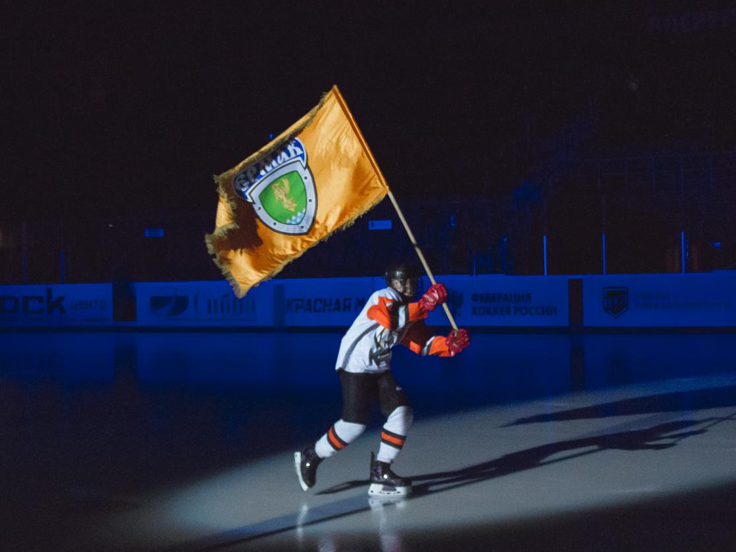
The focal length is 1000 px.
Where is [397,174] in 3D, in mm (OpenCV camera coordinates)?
(997, -3389, 33421)

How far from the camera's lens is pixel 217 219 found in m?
8.16

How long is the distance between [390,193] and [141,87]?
31.8 metres

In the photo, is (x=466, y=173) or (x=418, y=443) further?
(x=466, y=173)

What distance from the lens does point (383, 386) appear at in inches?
290

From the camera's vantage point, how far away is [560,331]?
25122 mm

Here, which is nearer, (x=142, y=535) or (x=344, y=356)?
(x=142, y=535)

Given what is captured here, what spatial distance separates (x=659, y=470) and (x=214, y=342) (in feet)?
55.1

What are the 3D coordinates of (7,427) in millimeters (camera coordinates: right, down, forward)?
(-3939, 1655, 10864)

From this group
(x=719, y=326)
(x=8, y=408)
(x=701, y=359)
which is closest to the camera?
(x=8, y=408)

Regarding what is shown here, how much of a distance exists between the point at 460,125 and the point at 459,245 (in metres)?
7.40

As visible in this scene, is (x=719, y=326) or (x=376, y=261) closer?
(x=719, y=326)

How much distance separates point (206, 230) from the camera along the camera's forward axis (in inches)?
1238

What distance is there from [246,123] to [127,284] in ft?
30.9

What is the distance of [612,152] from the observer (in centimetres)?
3131

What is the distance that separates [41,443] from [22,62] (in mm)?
26242

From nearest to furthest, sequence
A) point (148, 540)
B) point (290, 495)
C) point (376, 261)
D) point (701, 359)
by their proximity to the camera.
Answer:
point (148, 540), point (290, 495), point (701, 359), point (376, 261)

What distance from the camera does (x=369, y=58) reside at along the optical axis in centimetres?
3517

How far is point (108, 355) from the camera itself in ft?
66.3

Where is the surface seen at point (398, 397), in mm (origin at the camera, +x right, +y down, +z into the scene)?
(223, 893, 7311)

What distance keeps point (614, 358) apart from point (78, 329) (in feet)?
57.6

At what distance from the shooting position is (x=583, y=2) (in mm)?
31062

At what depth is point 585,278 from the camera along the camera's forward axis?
989 inches
